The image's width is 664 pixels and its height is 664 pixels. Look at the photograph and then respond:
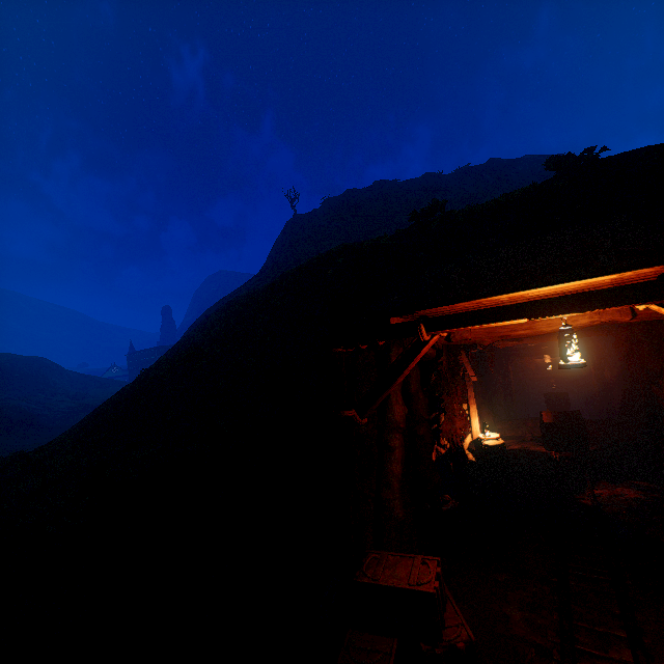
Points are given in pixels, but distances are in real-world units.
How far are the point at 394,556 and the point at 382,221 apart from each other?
31148mm

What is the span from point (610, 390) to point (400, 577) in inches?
639

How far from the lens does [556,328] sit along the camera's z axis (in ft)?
17.1

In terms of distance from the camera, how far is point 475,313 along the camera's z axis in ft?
12.2

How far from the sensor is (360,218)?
34250 mm

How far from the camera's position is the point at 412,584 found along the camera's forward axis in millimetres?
4137

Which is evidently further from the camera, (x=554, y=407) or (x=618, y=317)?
(x=554, y=407)

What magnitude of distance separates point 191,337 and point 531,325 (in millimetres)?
16998

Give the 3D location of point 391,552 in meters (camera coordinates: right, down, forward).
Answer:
(0.87, 3.21, 4.84)

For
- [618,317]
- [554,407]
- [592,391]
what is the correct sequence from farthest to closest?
[592,391] > [554,407] > [618,317]

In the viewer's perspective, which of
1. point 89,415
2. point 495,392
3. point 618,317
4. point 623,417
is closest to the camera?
point 618,317

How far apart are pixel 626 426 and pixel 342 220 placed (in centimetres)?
2957

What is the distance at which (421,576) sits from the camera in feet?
14.1

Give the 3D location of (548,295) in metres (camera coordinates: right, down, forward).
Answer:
(3.00, -0.51, 4.60)

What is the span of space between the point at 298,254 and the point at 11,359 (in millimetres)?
51842

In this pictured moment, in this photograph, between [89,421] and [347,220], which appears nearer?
[89,421]

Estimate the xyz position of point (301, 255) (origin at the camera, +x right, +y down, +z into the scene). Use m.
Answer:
(-3.11, -7.75, 33.75)

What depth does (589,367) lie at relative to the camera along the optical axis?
18.3 metres

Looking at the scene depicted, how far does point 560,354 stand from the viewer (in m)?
3.31

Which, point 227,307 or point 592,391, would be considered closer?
point 227,307

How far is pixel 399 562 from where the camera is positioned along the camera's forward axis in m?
4.62

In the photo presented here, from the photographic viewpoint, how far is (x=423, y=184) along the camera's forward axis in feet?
116

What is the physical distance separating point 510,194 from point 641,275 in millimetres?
6471
